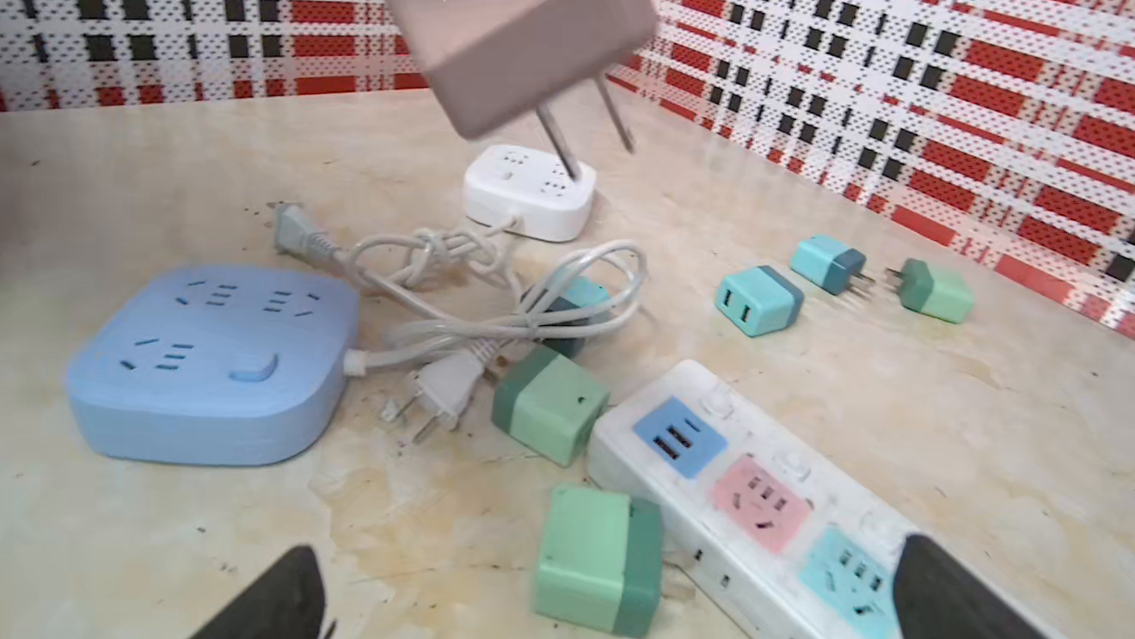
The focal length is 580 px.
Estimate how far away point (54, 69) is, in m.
0.49
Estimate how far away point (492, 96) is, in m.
0.10
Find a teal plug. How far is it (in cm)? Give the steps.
Location: (759, 299)
Edge pixels: (729, 275), (788, 325)
Span in the image = √((788 − 729)² + (325 − 275)²) = 77 px
Actual span ≈ 5.0 cm
Distance = focal length × actual span / span in the image = 580 × 5.0 / 77 = 37.7 cm
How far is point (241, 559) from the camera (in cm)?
21.1
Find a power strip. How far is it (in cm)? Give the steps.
Location: (788, 539)
Edge pixels: (738, 624), (869, 492)
Span in the image = √((869 − 738)² + (624 − 492)²) = 186 px
Actual span ≈ 8.0 cm
Distance = focal length × actual span / span in the image = 580 × 8.0 / 186 = 24.9 cm
